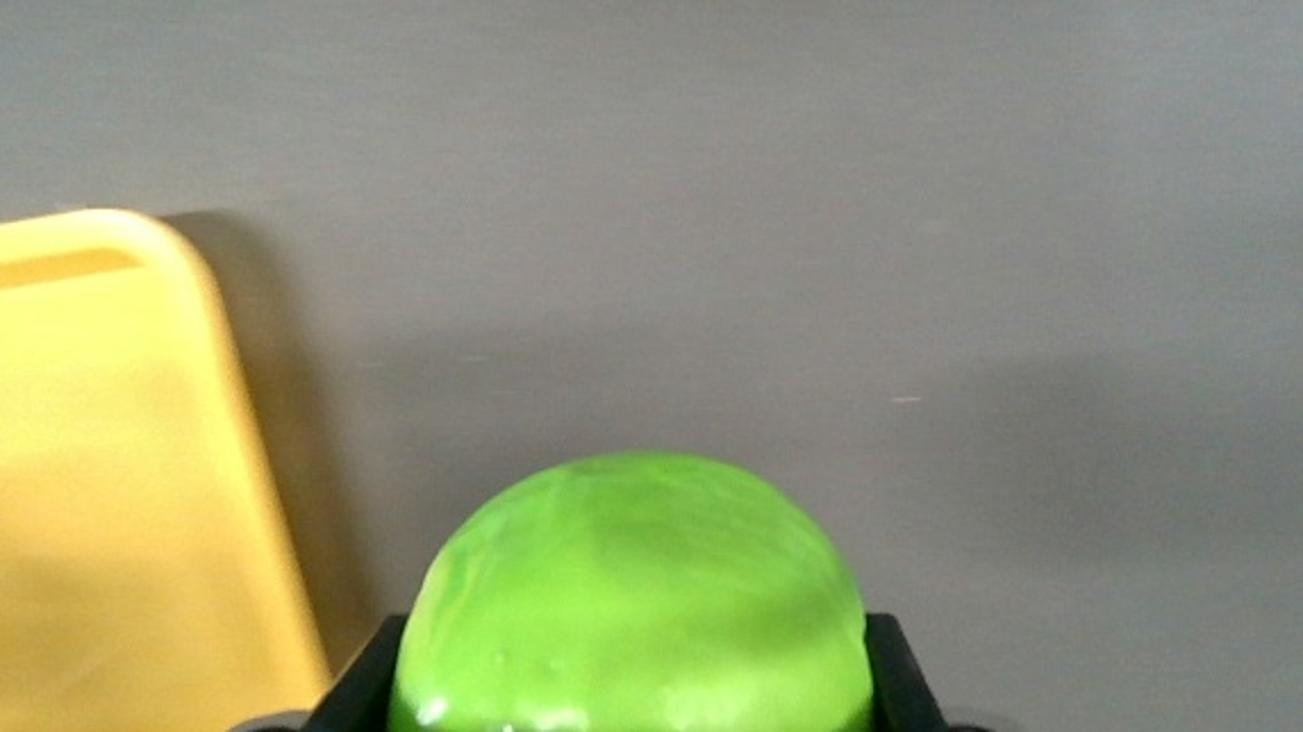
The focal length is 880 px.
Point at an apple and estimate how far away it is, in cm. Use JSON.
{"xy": [631, 676], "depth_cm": 12.0}
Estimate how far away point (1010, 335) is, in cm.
31.8
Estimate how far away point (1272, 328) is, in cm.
30.8
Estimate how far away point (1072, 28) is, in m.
0.290
